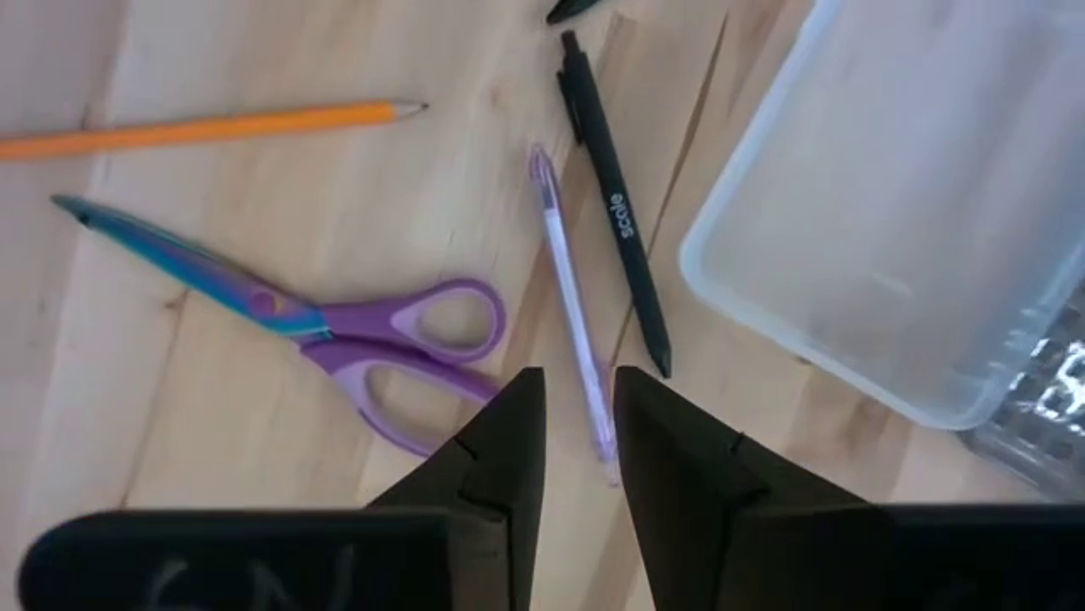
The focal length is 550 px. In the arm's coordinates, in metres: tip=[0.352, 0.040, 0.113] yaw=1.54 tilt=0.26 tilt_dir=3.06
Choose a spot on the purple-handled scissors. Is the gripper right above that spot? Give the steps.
Purple-handled scissors: at (356, 336)
Going straight down, the gripper lands at: (564, 322)
Offset right in the image ≈ -0.084 m
Offset up in the image ≈ -0.006 m
Image right, in the arm's axes = (cos(yaw), sin(yaw)) = (cos(1.54), sin(1.54)) = (0.031, 1.000)
Image up, in the arm's axes = (-sin(yaw), cos(yaw)) = (-1.000, 0.031)
Move = offset right × image right + offset up × image up = -0.084 × (0.031, 1.000) + (-0.006) × (-1.000, 0.031) = (0.003, -0.084) m
New position = tip + move = (0.352, 0.040) + (0.003, -0.084) = (0.355, -0.044) m
Distance to move = √(0.003² + (-0.084)²) = 0.084 m
Lined up (within 0.02 m)? 0.084 ≥ 0.02, so no
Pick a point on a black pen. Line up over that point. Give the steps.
Black pen: at (573, 77)
Going straight down, the gripper lands at: (564, 322)
Offset right in the image ≈ 0.003 m
Offset up in the image ≈ 0.096 m
Image right, in the arm's axes = (cos(yaw), sin(yaw)) = (cos(1.54), sin(1.54)) = (0.031, 1.000)
Image up, in the arm's axes = (-sin(yaw), cos(yaw)) = (-1.000, 0.031)
Move = offset right × image right + offset up × image up = 0.003 × (0.031, 1.000) + 0.096 × (-1.000, 0.031) = (-0.096, 0.006) m
New position = tip + move = (0.352, 0.040) + (-0.096, 0.006) = (0.256, 0.046) m
Distance to move = √((-0.096)² + 0.006²) = 0.096 m
Lined up already (within 0.02 m)? 0.096 ≥ 0.02, so no
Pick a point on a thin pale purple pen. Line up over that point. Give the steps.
Thin pale purple pen: at (545, 179)
Going straight down, the gripper lands at: (564, 322)
Offset right in the image ≈ -0.008 m
Offset up in the image ≈ 0.058 m
Image right, in the arm's axes = (cos(yaw), sin(yaw)) = (cos(1.54), sin(1.54)) = (0.031, 1.000)
Image up, in the arm's axes = (-sin(yaw), cos(yaw)) = (-1.000, 0.031)
Move = offset right × image right + offset up × image up = -0.008 × (0.031, 1.000) + 0.058 × (-1.000, 0.031) = (-0.058, -0.006) m
New position = tip + move = (0.352, 0.040) + (-0.058, -0.006) = (0.294, 0.034) m
Distance to move = √((-0.058)² + (-0.006)²) = 0.058 m
Lined up already (within 0.02 m)? 0.058 ≥ 0.02, so no
